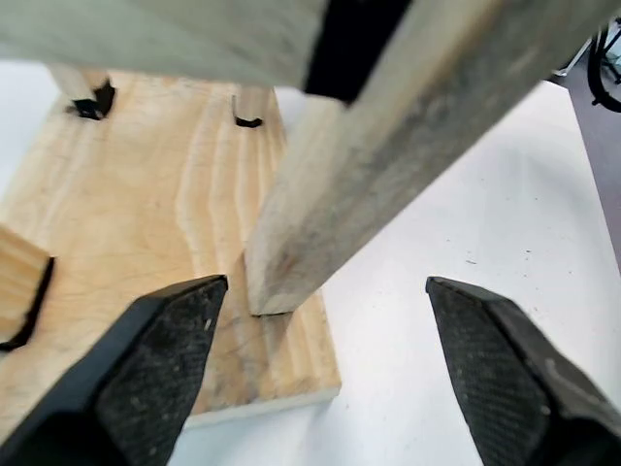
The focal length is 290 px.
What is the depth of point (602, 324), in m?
0.184
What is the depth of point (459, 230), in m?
0.211
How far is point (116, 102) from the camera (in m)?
0.197
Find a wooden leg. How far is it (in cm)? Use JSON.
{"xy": [456, 67], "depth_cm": 4.3}
